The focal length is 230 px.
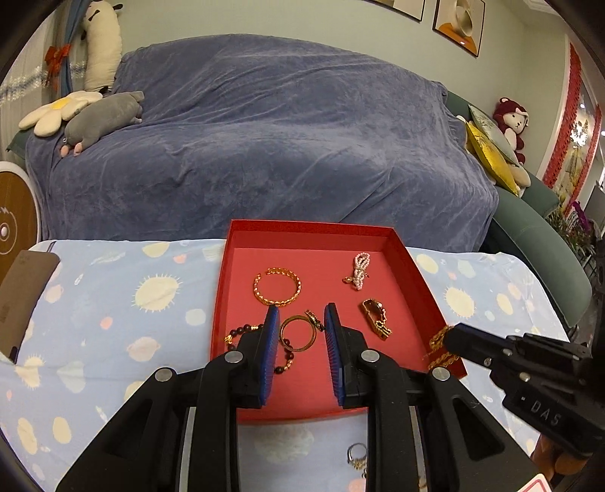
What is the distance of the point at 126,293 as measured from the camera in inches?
9.20

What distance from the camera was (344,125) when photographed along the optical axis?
3.083 ft

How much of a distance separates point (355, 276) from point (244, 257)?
0.508ft

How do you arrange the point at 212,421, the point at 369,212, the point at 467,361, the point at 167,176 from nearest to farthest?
1. the point at 212,421
2. the point at 467,361
3. the point at 167,176
4. the point at 369,212

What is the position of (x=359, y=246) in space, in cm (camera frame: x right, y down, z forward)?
(8.5, -1.3, 35.6)

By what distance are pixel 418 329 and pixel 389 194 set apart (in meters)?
0.621

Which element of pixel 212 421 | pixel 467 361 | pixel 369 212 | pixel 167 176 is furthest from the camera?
pixel 369 212

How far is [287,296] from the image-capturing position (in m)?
0.282

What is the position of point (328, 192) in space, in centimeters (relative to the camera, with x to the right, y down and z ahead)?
(7.8, -20.1, 74.0)

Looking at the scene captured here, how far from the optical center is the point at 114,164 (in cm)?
55.8

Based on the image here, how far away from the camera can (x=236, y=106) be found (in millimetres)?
851

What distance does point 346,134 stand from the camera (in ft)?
2.894

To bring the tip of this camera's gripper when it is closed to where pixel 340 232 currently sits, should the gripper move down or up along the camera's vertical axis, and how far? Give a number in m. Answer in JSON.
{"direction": "up", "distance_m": 0.067}

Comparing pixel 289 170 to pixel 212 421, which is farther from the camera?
pixel 289 170

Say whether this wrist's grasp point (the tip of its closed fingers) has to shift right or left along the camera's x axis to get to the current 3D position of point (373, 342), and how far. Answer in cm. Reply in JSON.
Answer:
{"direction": "right", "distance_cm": 8.1}

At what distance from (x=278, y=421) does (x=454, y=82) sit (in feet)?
6.743

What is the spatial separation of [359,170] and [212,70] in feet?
2.915

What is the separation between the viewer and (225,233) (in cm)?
75.2

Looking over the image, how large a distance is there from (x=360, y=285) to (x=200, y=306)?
0.204 metres

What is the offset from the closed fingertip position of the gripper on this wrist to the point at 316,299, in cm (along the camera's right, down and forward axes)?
(1.5, 2.1, 15.6)

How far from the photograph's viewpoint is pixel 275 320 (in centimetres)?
10.7

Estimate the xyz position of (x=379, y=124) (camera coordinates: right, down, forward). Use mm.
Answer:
(371, -638, 980)

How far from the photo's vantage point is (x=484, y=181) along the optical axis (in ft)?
3.023

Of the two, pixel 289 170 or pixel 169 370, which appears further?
pixel 289 170

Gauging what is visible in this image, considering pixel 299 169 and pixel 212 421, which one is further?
pixel 299 169

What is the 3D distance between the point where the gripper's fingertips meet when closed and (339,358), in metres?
0.053

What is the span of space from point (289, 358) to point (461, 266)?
0.380m
